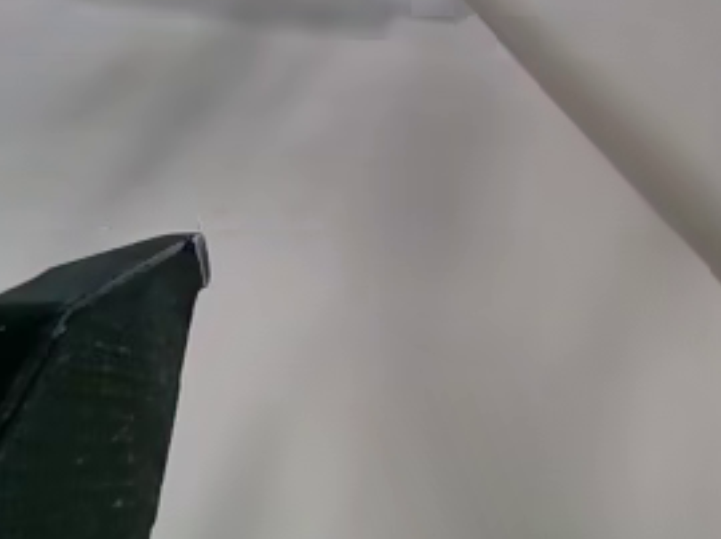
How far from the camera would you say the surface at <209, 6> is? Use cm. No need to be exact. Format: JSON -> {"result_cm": 35}
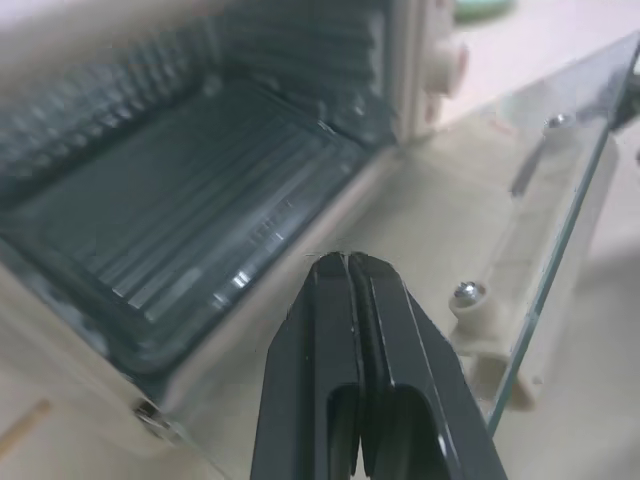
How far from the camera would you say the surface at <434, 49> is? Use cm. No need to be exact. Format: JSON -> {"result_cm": 27}
